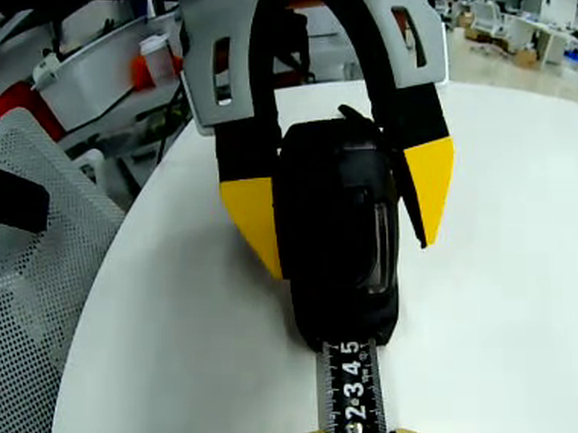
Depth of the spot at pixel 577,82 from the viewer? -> 2.535 metres
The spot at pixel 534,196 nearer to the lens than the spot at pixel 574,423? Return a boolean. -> false
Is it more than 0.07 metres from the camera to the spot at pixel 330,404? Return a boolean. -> true
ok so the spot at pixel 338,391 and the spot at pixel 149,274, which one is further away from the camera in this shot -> the spot at pixel 149,274
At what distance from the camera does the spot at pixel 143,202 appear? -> 0.293 metres
